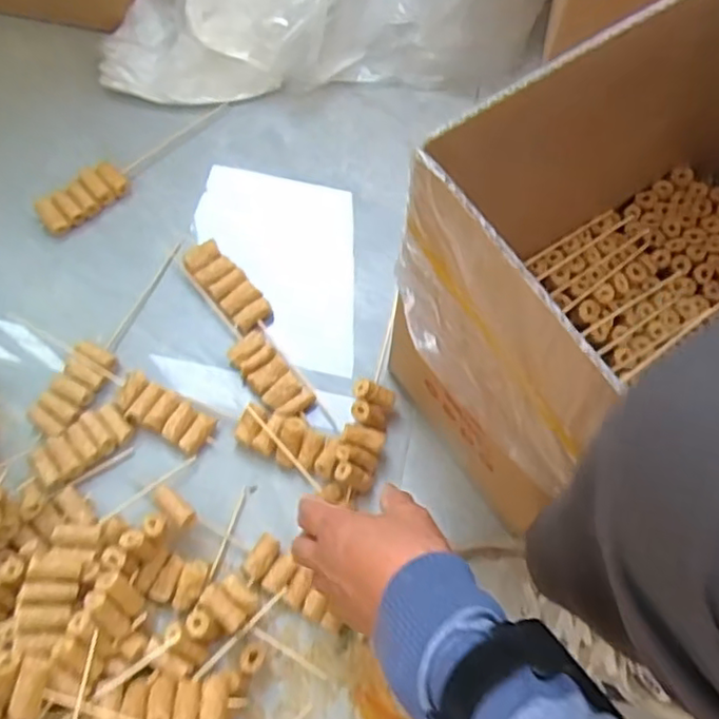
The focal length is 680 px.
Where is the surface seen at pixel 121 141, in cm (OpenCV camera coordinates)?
(-25.3, -23.1, 71.9)

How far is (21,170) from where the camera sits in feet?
2.368

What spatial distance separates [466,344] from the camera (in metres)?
0.395

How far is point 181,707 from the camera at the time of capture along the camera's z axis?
0.484m

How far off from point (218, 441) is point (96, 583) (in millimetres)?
155

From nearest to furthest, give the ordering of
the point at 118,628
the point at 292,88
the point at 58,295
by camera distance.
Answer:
the point at 118,628 < the point at 58,295 < the point at 292,88

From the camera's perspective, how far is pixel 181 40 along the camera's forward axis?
0.695 m

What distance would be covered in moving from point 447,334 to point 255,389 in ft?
0.904

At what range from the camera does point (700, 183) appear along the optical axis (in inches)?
25.43

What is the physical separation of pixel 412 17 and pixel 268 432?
1.515 feet

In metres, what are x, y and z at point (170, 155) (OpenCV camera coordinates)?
(-0.201, -0.216, 0.717)

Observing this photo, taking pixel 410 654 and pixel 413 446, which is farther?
pixel 413 446

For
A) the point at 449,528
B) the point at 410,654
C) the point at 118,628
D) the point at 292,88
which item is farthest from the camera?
the point at 292,88

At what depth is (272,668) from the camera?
1.806ft

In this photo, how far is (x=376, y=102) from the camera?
737 millimetres

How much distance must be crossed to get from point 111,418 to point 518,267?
42.8 centimetres

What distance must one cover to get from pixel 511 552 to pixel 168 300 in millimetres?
400

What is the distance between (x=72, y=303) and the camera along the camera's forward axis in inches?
26.20

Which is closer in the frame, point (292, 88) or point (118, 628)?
point (118, 628)

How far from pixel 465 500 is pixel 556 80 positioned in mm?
367

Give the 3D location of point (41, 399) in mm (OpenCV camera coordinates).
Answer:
(-287, 36, 609)

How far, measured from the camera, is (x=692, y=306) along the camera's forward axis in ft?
1.936

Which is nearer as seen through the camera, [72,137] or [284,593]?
[284,593]
